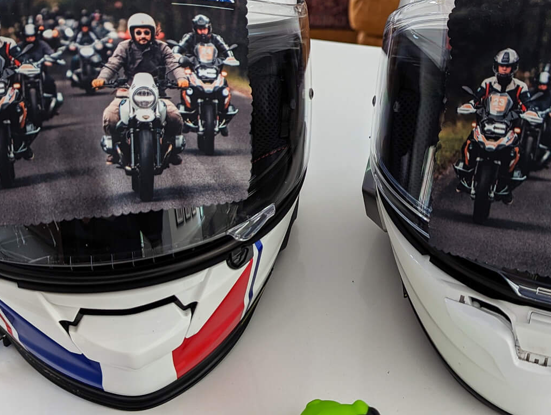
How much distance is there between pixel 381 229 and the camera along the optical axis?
968mm

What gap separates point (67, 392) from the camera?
783 mm

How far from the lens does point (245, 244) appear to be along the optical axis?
0.76m

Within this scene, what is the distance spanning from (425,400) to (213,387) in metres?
0.21

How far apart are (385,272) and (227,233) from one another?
25 cm

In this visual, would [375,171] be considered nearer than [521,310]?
No

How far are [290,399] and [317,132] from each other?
19.1 inches

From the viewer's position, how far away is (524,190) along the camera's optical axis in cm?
63

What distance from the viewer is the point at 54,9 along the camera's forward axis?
2.22 feet

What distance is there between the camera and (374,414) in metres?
0.67

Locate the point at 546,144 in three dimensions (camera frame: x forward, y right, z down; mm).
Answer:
(621, 224, -52)

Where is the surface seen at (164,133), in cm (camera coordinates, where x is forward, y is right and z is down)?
(68, -10, -6)

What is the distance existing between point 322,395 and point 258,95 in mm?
305

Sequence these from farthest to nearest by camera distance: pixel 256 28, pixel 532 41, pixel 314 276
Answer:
pixel 314 276
pixel 256 28
pixel 532 41

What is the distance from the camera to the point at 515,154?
630mm

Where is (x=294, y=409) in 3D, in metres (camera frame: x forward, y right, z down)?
(0.76, 0.02, 0.20)

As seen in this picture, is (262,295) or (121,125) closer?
(121,125)

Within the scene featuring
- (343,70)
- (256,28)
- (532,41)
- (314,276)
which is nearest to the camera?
(532,41)

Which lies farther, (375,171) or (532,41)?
(375,171)

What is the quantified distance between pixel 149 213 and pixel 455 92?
0.94 ft

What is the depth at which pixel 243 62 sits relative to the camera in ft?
2.33

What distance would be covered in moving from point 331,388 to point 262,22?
1.23ft

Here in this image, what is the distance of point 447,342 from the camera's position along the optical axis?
762mm
